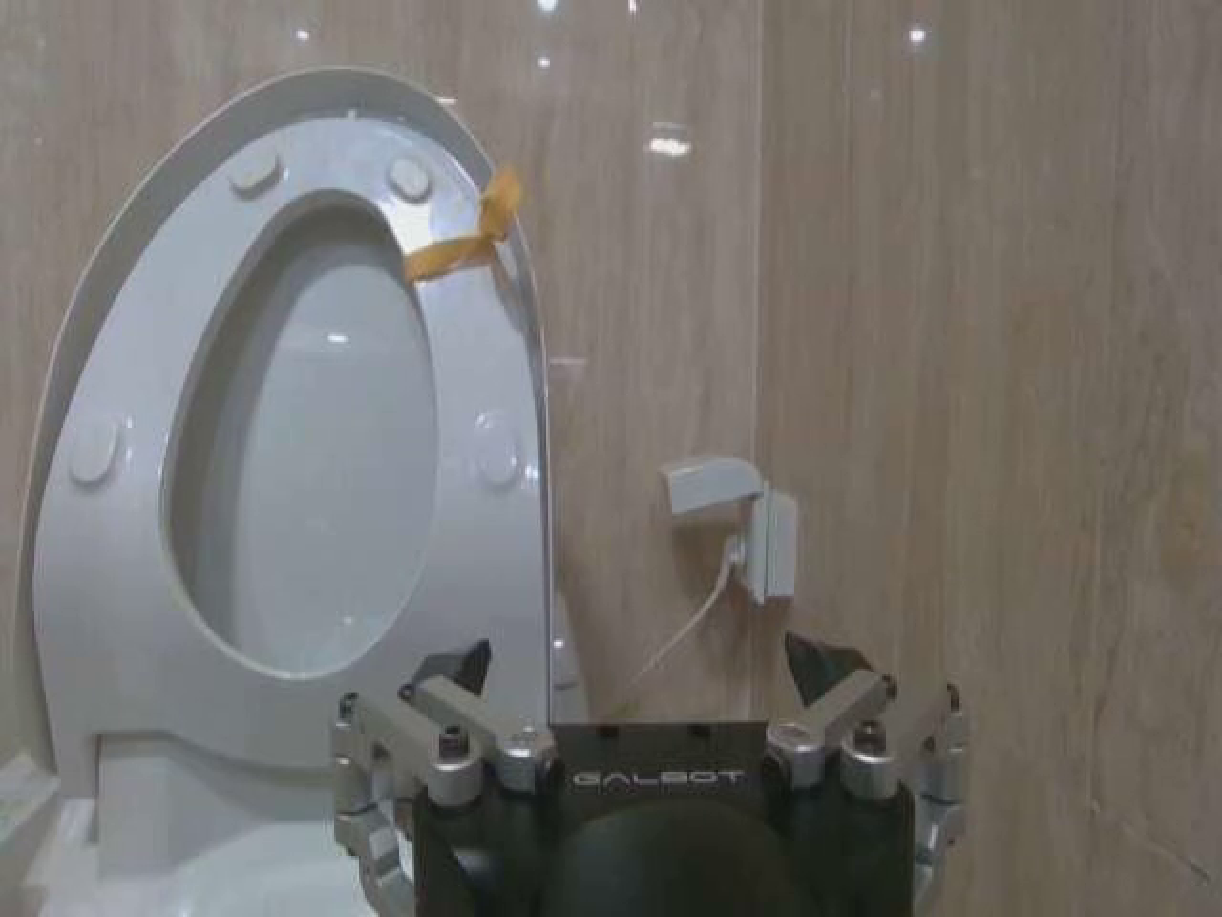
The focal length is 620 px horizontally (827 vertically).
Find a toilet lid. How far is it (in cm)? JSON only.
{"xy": [294, 495], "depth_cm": 52.5}
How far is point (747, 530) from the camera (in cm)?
75.5
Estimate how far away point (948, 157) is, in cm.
48.5
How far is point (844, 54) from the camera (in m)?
0.667
